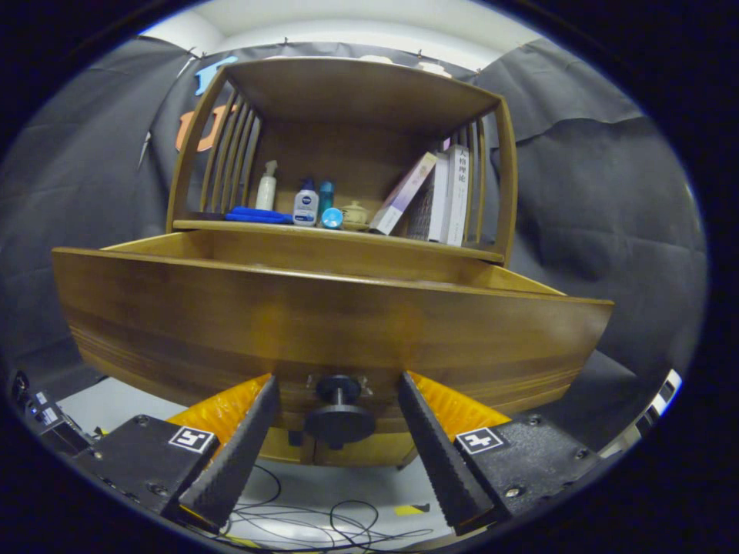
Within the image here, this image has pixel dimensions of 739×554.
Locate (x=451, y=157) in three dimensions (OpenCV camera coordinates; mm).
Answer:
(195, -311, 481)

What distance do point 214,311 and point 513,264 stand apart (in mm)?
1069

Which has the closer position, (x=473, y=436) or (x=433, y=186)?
(x=473, y=436)

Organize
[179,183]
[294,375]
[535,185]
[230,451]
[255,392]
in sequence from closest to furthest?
[230,451]
[255,392]
[294,375]
[179,183]
[535,185]

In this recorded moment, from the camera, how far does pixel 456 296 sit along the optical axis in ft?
0.433

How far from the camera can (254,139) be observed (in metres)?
0.515

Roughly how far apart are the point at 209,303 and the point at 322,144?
0.647 metres

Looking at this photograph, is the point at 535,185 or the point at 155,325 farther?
the point at 535,185

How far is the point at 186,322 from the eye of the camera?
11.6 centimetres

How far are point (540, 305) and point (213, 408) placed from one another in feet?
0.687

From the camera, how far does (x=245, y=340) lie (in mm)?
124

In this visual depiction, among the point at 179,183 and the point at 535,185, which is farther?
the point at 535,185

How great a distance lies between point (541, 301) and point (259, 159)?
0.714 m

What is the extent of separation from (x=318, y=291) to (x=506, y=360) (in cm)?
14.7

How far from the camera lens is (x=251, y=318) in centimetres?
12.1

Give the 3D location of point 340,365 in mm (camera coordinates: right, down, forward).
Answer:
(-16, 59, 136)

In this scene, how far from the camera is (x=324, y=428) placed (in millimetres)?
105

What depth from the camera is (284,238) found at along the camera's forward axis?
1.122 ft

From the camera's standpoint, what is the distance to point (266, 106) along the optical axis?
1.432 feet

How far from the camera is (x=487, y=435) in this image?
0.065 m

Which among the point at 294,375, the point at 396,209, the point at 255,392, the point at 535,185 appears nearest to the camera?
the point at 255,392

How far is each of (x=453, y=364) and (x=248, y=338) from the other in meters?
0.128

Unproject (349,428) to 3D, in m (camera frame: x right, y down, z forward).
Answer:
(-0.008, 0.092, 0.107)
